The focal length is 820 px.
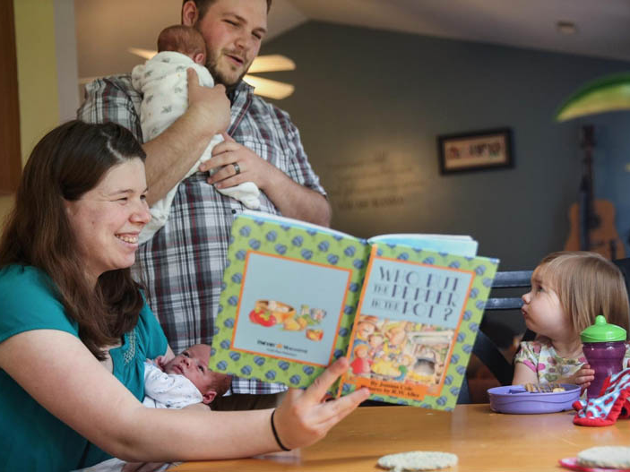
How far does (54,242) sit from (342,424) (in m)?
0.56

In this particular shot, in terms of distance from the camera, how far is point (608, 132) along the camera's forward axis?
21.8ft

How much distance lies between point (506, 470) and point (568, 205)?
608cm

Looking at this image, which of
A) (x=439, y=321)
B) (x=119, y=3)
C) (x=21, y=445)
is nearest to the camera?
(x=439, y=321)

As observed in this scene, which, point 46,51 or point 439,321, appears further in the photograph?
point 46,51

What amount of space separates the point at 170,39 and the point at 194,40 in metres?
0.07

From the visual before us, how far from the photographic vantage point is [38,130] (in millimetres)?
2926

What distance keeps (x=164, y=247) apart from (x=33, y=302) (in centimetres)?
80

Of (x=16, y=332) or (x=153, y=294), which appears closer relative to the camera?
(x=16, y=332)

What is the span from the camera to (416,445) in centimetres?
113

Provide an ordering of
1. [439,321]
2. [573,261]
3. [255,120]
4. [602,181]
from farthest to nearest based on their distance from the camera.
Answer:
[602,181]
[255,120]
[573,261]
[439,321]

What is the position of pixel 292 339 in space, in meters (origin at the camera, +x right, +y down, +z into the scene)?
(-0.03, 0.13, 1.07)

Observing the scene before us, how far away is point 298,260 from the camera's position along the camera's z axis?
104 cm

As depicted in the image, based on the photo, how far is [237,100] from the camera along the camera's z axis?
2.21 metres

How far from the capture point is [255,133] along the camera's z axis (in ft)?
7.20

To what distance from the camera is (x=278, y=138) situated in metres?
2.24

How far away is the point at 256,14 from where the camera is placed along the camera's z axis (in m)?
2.28

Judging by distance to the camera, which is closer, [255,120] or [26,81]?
[255,120]

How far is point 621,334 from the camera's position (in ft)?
4.48

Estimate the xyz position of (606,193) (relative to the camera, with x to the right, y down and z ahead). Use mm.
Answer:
(2295, -339, 6591)

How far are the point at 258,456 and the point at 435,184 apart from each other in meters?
6.21

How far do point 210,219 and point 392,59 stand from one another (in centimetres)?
564

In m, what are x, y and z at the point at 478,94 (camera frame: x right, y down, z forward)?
(1.39, -1.20, 7.03)
